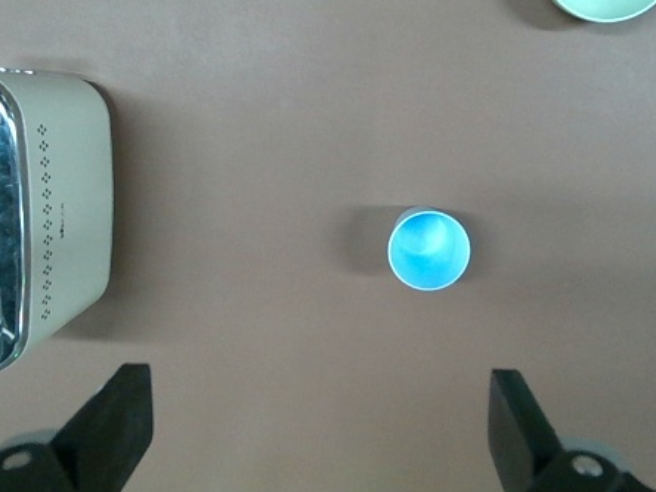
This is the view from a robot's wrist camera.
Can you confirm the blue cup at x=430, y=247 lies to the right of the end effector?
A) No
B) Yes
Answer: B
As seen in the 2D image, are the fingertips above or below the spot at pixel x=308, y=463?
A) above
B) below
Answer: A
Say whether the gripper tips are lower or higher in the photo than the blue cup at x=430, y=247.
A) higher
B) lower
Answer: B
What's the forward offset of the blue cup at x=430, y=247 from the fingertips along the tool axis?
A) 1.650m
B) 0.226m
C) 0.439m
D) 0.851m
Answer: C
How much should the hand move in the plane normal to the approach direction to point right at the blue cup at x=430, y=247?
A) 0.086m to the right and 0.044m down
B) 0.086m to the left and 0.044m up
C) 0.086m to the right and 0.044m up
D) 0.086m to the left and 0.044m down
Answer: A
